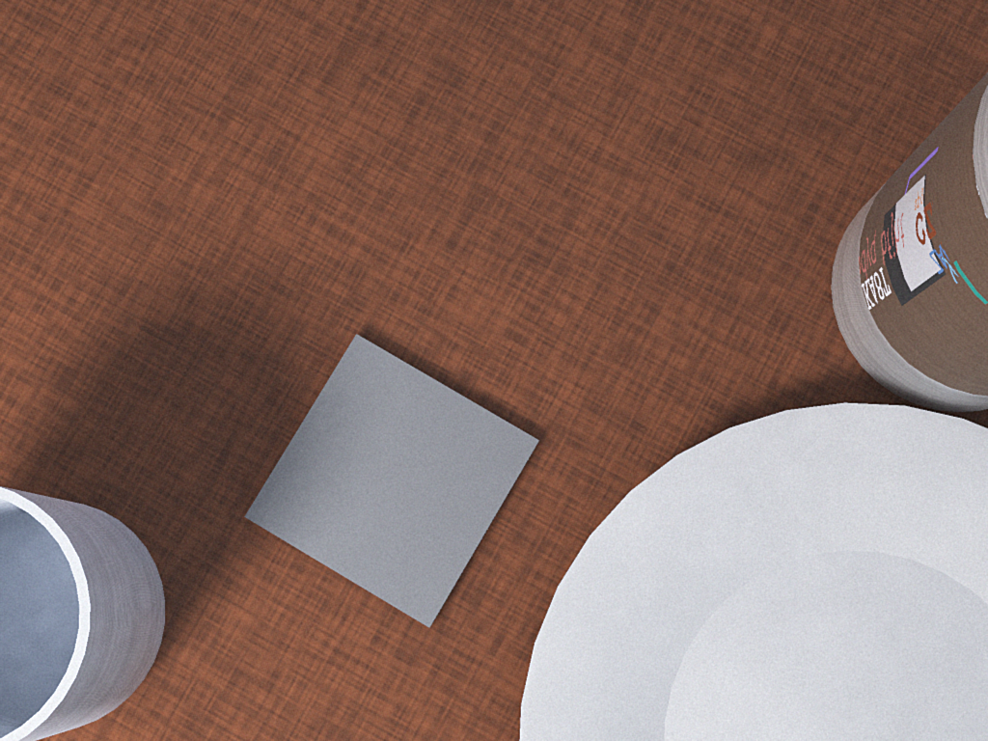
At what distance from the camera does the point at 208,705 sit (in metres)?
0.487

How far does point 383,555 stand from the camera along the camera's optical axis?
49.0 centimetres

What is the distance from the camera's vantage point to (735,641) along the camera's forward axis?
48.6cm

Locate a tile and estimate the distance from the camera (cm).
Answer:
(392, 480), 49.4 cm

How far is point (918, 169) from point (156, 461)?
0.895 ft

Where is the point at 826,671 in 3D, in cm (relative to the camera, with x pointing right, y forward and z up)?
(11.3, 48.4, -10.2)

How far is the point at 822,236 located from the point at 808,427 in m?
0.075

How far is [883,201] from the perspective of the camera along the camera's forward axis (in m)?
0.449

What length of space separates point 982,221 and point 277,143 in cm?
26.3

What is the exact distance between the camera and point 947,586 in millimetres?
488

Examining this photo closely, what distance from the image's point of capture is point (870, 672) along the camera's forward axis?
484 mm

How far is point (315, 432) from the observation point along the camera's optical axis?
49.7 centimetres

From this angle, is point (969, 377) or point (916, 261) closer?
point (916, 261)

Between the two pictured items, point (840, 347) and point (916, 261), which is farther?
point (840, 347)

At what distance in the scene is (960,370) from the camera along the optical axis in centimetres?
43.9

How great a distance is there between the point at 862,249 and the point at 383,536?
0.616ft

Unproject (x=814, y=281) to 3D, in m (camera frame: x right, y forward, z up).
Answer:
(0.115, 0.509, 0.032)
